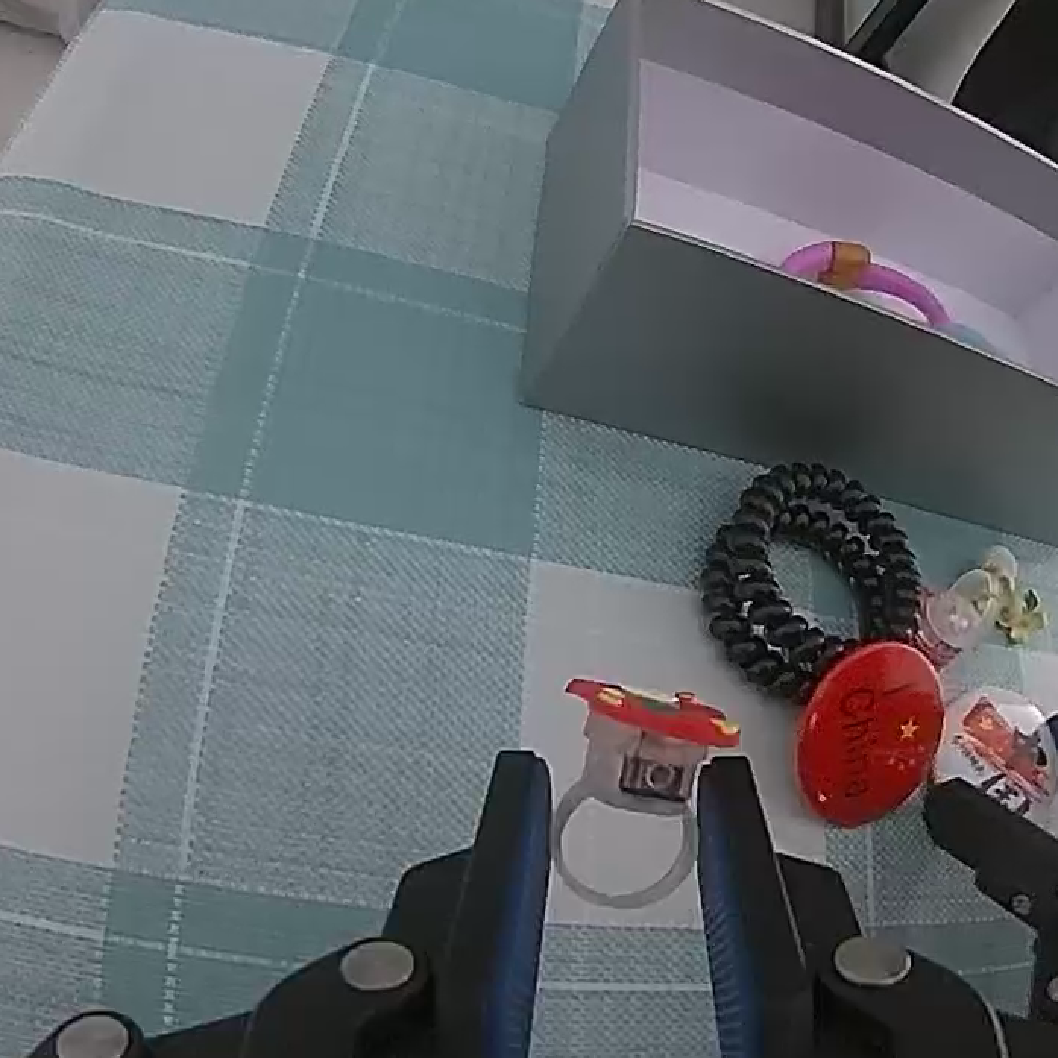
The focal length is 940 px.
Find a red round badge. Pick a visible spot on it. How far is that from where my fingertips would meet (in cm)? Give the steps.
Where the fingertips would meet: pixel (615, 803), depth ≈ 13.1 cm
Red round badge: pixel (865, 733), depth ≈ 19.4 cm
Forward = object depth - fingertip depth = 19.4 - 13.1 = 6.3 cm
Right of the fingertips ≈ 5.4 cm
Down from the fingertips ≈ 0.3 cm
Straight-line distance = √(forward² + right² + down²) = √(6.3² + 5.4² + 0.3²) = 8.3 cm
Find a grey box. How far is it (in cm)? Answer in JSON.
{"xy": [714, 137], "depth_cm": 24.4}
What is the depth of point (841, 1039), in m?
0.071
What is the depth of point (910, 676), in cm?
19.8
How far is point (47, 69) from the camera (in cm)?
67.2
